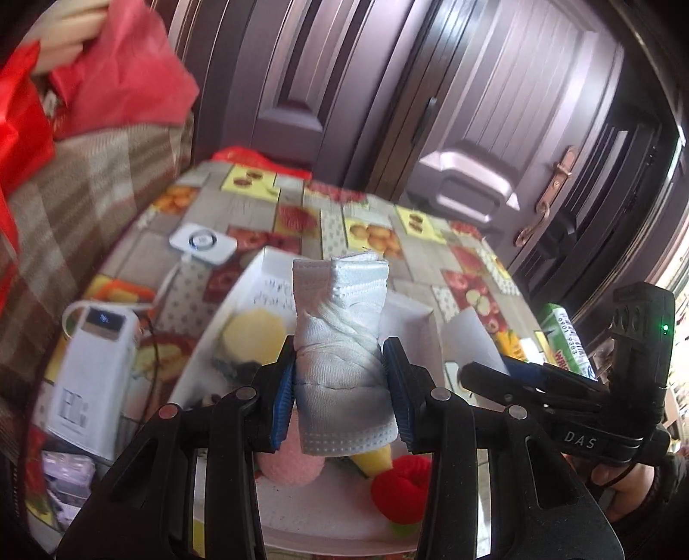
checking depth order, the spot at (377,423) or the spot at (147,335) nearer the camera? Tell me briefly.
Going with the spot at (377,423).
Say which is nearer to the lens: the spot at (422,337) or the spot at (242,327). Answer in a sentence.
The spot at (242,327) is closer.
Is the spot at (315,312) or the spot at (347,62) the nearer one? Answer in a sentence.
That's the spot at (315,312).
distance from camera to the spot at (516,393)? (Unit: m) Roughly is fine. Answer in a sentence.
That's 0.12m.
